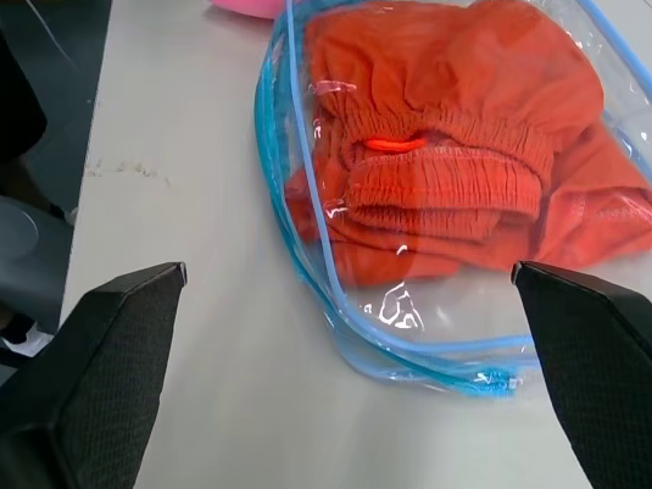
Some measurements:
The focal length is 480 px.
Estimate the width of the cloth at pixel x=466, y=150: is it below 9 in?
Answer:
Yep
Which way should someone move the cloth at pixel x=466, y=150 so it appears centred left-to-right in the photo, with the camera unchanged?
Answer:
Left
